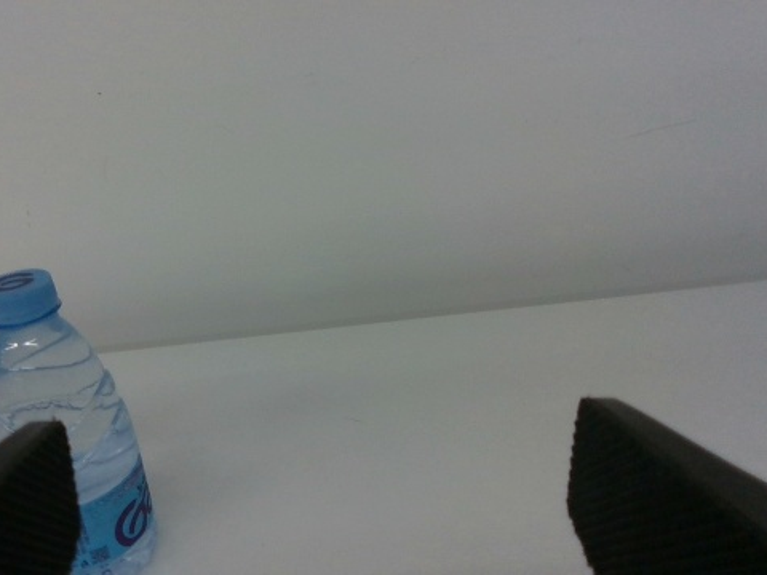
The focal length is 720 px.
To align with the stationary gripper, must the blue cap at column 18, row 297 move right? -> yes
which way does the bottle move in the image to get to the blue cap at column 18, row 297, up or down? -> up
Right or left — which way should the gripper go to back away from the bottle? -> right
